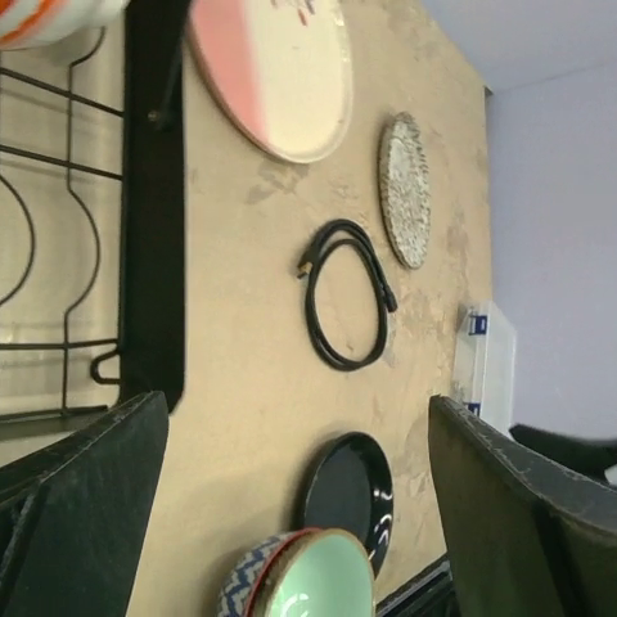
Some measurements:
1. Quick one: is the black plate seen at (348,481) right or left of the gripper in the frame?
a) right
b) left
a)
2. In the direction the gripper is pointing, would moving 0.8 inches leave the fingertips short of the bowl seen at (318,581)?
a) No
b) Yes
b)
3. The black plate seen at (348,481) won't move. To reach it, does the bowl seen at (318,581) go up or down in the image?
a) down
b) up
b)
